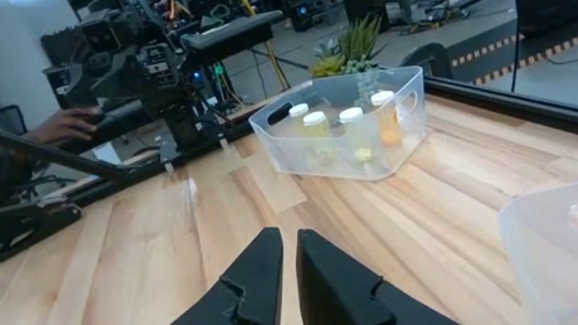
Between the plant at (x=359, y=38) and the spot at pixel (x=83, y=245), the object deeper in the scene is the plant at (x=359, y=38).
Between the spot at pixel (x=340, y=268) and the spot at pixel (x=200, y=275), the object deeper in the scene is the spot at pixel (x=200, y=275).
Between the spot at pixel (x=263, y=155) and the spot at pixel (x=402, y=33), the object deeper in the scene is the spot at pixel (x=402, y=33).
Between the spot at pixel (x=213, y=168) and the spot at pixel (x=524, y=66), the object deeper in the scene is the spot at pixel (x=524, y=66).
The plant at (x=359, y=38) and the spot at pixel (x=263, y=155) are 0.247 m apart.
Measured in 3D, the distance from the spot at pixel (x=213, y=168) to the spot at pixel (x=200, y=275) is 0.275 m.
